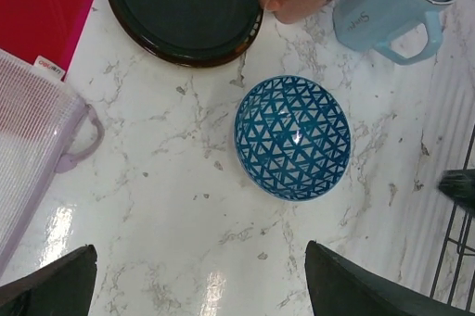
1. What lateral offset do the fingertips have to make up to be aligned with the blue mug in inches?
Right: 6.6 inches
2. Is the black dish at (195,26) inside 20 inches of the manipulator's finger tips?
Yes
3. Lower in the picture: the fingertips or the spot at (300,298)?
The spot at (300,298)
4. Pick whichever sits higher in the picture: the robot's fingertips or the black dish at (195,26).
The black dish at (195,26)
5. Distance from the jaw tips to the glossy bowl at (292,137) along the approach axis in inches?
8.5 inches
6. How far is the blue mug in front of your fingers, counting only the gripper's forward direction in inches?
11.5 inches
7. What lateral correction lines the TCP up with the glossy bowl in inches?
Right: 3.7 inches
